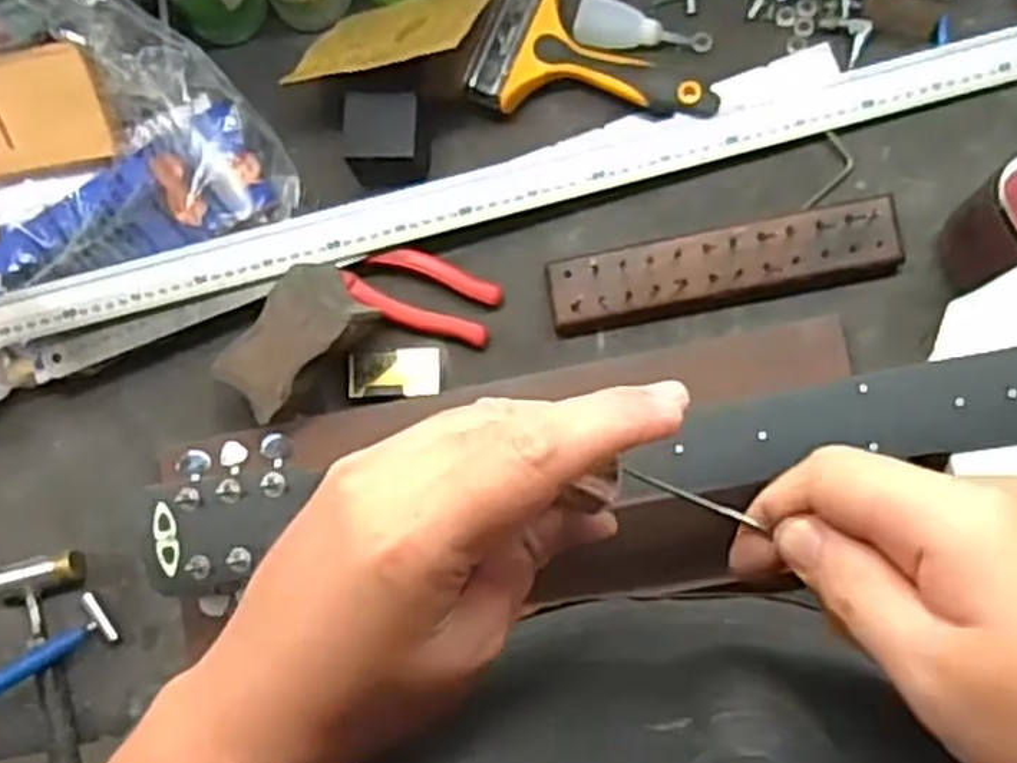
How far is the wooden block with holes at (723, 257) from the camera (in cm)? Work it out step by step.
Endpoints: (549, 304), (900, 233)
Actual size ≈ 25.9 cm
Size in pixels = sqrt((900 - 549)^2 + (304 - 233)^2) = 358 px
Focal length ≈ 960 px
Depth = focal length * actual size / size in pixels = 960 * 25.9 / 358 = 69.5 cm
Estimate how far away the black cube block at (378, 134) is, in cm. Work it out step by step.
Endpoints: (382, 91), (382, 188)
Actual size ≈ 7.1 cm
Size in pixels = 188 - 91 = 97 px
Depth = focal length * actual size / size in pixels = 960 * 7.1 / 97 = 70.3 cm
